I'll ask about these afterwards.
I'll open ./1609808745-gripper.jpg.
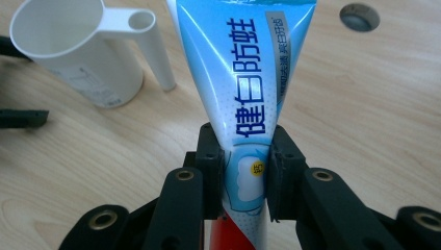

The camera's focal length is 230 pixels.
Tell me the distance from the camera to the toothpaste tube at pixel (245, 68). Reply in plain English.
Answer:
7.8 cm, roughly.
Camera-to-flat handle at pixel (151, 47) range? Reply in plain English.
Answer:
I'd estimate 18.9 cm.
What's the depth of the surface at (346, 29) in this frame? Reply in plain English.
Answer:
I'd say 28.3 cm.
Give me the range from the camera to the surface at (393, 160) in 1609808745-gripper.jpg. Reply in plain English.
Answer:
Roughly 22.3 cm.
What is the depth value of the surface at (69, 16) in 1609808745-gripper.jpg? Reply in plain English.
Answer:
Approximately 20.8 cm.
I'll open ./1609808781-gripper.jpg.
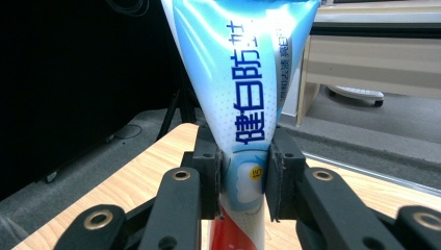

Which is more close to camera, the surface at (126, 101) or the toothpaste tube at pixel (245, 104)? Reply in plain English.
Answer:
That's the toothpaste tube at pixel (245, 104).
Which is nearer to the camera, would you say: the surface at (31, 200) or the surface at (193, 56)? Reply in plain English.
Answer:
The closer one is the surface at (193, 56).
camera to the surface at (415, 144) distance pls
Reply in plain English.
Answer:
Roughly 131.5 cm.
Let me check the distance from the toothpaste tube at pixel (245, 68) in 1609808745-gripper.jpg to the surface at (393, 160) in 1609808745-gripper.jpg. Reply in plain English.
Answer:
Looks like 22.5 cm.
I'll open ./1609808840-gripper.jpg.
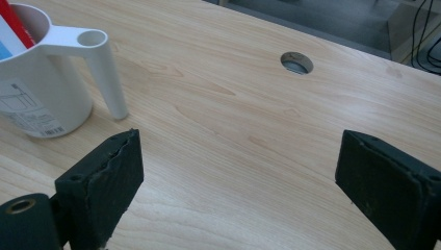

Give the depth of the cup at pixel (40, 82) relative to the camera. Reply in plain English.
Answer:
About 17.0 cm from the camera.
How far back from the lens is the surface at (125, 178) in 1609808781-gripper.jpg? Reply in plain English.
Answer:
It's 43.6 cm away.
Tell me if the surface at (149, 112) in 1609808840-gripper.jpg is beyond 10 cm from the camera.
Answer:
Yes.
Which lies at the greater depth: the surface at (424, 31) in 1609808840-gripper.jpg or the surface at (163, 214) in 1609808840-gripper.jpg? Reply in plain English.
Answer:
That would be the surface at (424, 31) in 1609808840-gripper.jpg.
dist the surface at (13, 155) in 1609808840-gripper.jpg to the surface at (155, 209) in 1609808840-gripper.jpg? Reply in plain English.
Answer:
About 14.4 cm.
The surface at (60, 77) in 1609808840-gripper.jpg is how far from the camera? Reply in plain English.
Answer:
Depth: 18.5 cm.
